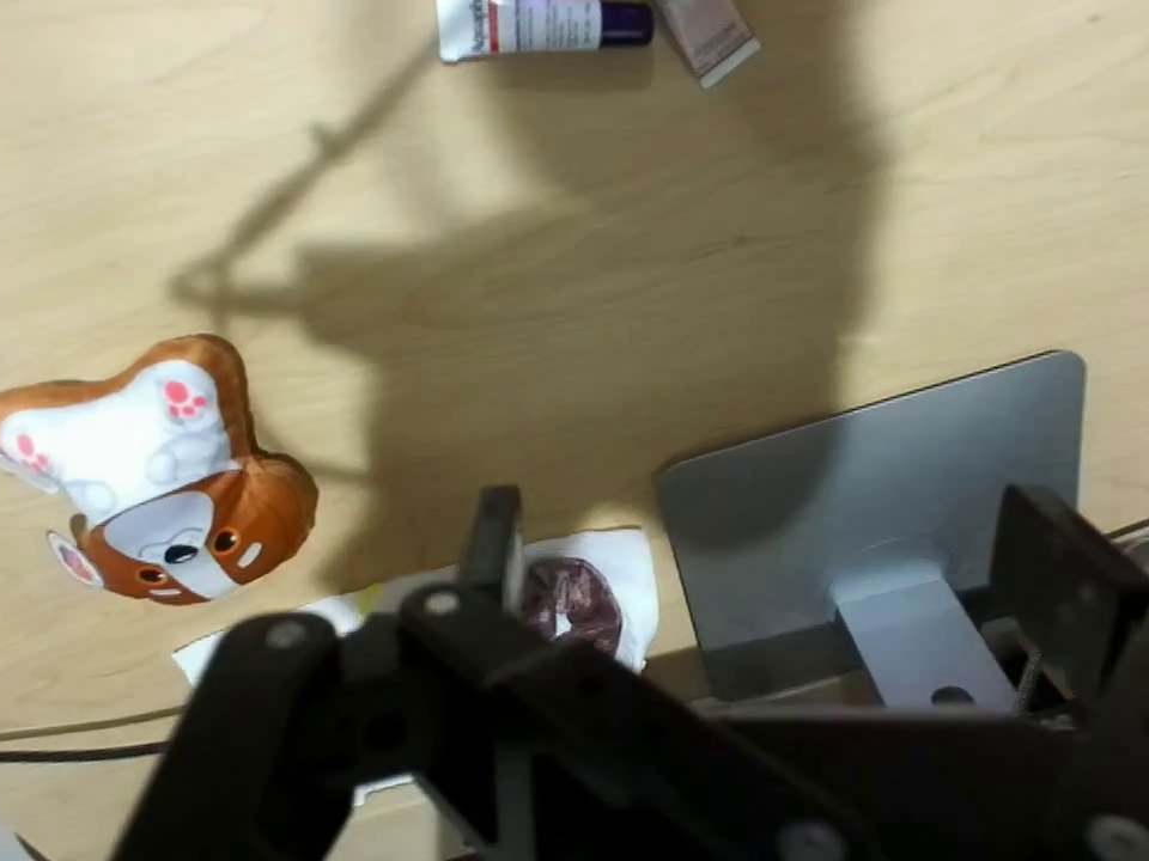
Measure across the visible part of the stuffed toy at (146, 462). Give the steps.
Actual size ≈ 11.3 cm
Edges: (98, 380), (224, 595)
Size in pixels = sqrt((224 - 98)^2 + (595 - 380)^2) = 249 px
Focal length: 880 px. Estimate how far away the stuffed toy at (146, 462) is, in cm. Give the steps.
Depth = focal length * actual size / size in pixels = 880 * 11.3 / 249 = 39.9 cm
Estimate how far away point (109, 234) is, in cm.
37.5
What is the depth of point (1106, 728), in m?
0.086
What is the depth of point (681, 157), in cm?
39.1
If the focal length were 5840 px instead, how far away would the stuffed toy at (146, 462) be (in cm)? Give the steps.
Depth = focal length * actual size / size in pixels = 5840 * 11.3 / 249 = 265.0 cm
